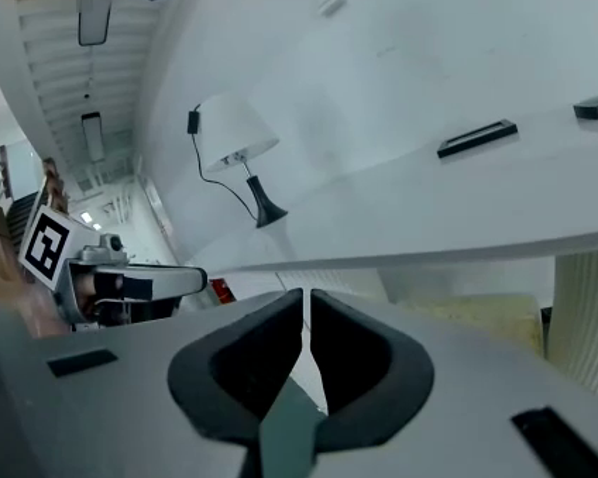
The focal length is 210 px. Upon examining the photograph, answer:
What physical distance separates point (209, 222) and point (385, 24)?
183.7 cm

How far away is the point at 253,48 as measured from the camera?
694mm

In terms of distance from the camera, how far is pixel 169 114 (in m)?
1.472

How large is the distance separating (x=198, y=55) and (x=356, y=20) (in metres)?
1.045

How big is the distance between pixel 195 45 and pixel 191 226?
5.799 feet

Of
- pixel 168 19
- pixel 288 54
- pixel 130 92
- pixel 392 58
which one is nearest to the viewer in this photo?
pixel 392 58

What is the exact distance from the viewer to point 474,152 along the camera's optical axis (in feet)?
0.904

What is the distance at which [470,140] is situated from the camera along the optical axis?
11.38 inches

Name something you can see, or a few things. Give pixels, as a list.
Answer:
- tabletop (535, 198)

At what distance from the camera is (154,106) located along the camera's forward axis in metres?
1.621

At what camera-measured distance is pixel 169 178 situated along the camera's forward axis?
2.080 meters

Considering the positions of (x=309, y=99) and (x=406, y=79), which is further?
(x=309, y=99)

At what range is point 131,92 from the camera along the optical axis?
5.775ft

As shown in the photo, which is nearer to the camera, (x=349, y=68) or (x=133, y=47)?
(x=349, y=68)

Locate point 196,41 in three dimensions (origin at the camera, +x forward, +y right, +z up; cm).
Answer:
(87.4, -65.4, 114.5)

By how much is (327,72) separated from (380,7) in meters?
0.273

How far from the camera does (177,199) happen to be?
2.193m

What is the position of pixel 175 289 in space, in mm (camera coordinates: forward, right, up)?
(198, -120, -53)
